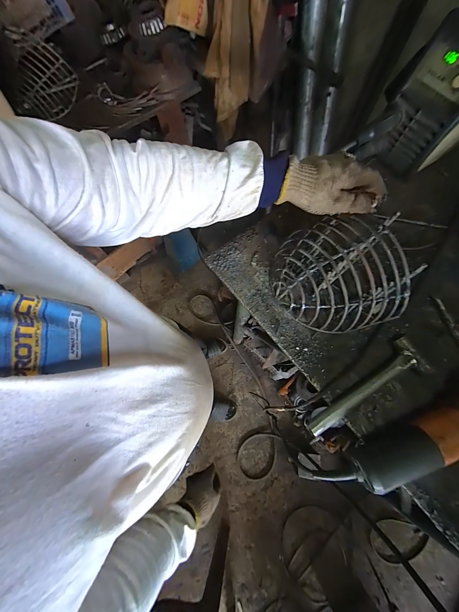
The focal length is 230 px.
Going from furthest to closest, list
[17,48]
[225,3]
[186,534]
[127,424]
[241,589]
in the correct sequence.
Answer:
[241,589], [17,48], [225,3], [186,534], [127,424]

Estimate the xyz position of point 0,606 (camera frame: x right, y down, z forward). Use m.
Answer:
(-0.126, 0.165, 0.125)

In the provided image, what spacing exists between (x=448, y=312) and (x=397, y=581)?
127.2cm

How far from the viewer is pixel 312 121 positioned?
981 millimetres

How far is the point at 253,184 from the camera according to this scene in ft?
0.983

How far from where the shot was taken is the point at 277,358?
3.490ft

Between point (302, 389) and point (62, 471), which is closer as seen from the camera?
point (62, 471)

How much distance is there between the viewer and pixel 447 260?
1.556ft

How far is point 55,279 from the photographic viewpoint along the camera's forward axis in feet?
0.657

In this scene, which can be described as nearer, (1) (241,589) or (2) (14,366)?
(2) (14,366)

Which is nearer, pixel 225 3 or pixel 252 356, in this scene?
pixel 225 3

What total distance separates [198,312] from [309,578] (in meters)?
1.295

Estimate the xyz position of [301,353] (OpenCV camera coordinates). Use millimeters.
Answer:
(130, 86, 413)

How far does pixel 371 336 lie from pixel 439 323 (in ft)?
0.464

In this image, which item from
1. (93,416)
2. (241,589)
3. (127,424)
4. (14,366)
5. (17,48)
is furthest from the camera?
(241,589)

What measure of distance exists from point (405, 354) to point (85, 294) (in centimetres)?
49.1

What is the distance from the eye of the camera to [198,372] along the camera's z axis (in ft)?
1.119

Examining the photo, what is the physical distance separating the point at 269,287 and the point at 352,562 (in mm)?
1296

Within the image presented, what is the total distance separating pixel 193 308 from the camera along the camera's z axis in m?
1.391

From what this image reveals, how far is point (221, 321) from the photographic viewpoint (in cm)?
130.8

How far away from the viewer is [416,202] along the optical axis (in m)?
0.522

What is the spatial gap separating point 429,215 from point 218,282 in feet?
3.337

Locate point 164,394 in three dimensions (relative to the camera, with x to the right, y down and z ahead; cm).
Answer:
(-7.8, 10.6, 27.4)
